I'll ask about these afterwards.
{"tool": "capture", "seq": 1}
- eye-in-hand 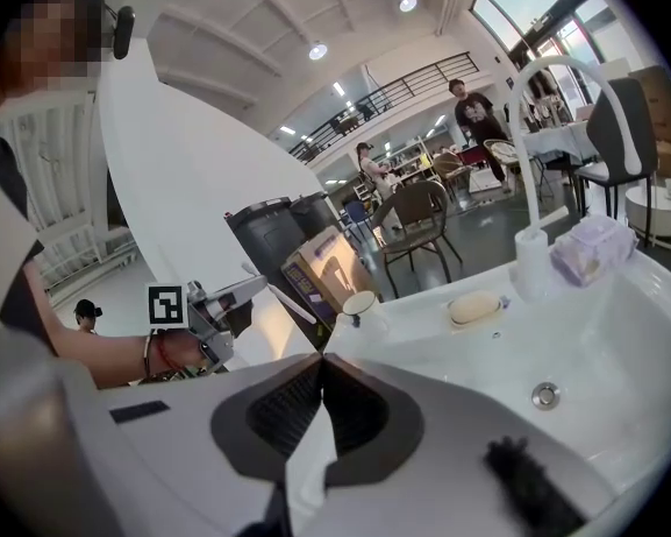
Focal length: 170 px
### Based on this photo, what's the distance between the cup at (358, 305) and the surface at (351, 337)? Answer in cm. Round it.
9 centimeters.

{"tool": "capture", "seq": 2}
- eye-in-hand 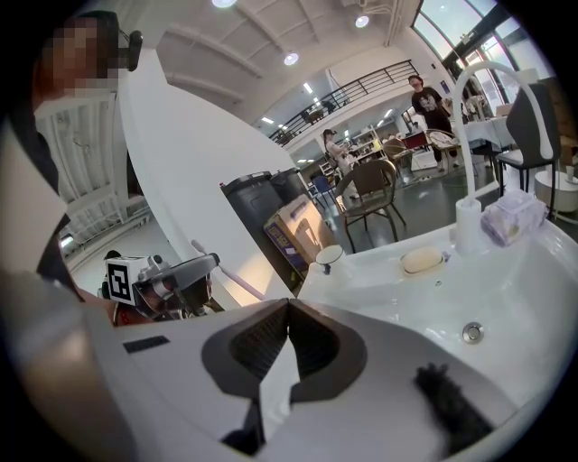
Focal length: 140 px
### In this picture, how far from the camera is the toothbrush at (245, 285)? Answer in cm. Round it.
49 centimeters.

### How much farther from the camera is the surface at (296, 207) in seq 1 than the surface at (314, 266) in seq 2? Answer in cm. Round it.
85 centimeters.

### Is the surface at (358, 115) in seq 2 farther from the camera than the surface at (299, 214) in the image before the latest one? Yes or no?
Yes.

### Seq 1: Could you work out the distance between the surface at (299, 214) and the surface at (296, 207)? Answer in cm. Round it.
7 centimeters.

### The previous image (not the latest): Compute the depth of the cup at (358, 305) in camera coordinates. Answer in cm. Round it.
36 centimeters.

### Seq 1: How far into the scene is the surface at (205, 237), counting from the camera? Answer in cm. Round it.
44 centimeters.

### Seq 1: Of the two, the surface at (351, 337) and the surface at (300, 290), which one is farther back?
The surface at (300, 290).

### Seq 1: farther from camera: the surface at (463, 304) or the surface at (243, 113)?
The surface at (243, 113).

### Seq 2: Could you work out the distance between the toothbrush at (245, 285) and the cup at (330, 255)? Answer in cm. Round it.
35 centimeters.

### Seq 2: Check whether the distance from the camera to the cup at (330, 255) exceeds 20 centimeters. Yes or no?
Yes.

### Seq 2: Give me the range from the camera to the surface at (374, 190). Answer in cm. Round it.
107 centimeters.

